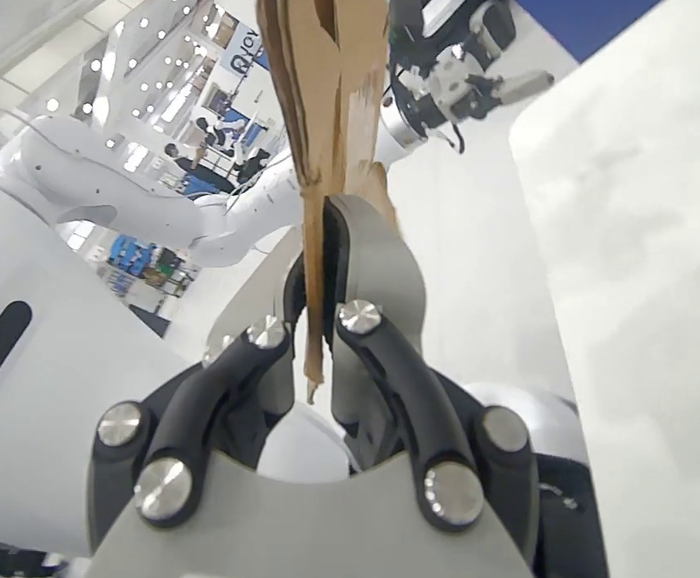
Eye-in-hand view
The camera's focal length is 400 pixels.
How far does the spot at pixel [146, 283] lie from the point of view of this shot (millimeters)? approx. 4753 millimeters
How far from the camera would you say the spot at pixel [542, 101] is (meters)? approx. 0.606 meters
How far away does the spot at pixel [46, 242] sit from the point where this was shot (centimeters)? approx. 33.0 centimeters
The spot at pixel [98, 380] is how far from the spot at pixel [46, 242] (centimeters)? approx. 13.8 centimeters
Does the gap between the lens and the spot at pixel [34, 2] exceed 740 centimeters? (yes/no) no
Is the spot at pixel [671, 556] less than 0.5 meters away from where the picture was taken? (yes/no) yes
